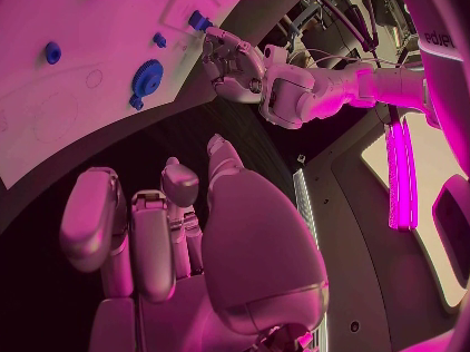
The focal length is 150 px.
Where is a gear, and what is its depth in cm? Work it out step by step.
Position in the image: (147, 80)
Endpoints: (130, 104), (159, 61)
Size in the image = √((159 − 130)² + (104 − 61)²) = 52 px
Real size ≈ 7.8 cm
Depth = focal length × real size ÷ size in the image = 150 × 7.8 ÷ 52 = 22.5 cm
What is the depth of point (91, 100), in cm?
15.2
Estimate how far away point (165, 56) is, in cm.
21.7
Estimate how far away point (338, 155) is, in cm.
202.9
